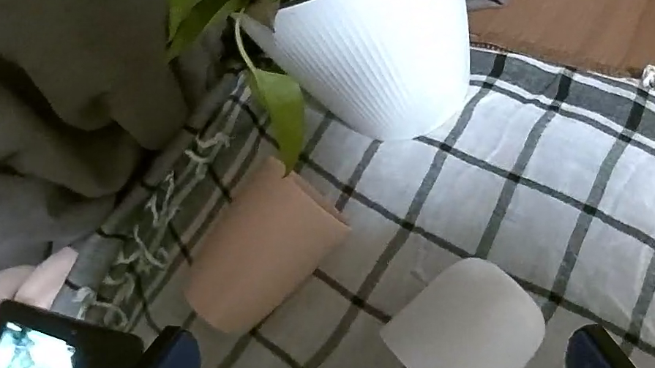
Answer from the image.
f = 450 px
Operator: In image pixels, stepping by dx = x of the white cup at (467, 336) minus x of the tan cup at (267, 243) moves you which way, left or right?
Robot: right
Operator: Does a band rising from the image's bottom edge touch the white cup at (467, 336) before it touches the potted plant at (345, 42)?
Robot: yes
Operator: If x increases rightward in the image, is the image x of the tan cup at (267, 243) minus the image x of the white cup at (467, 336) negative or positive?
Robot: negative
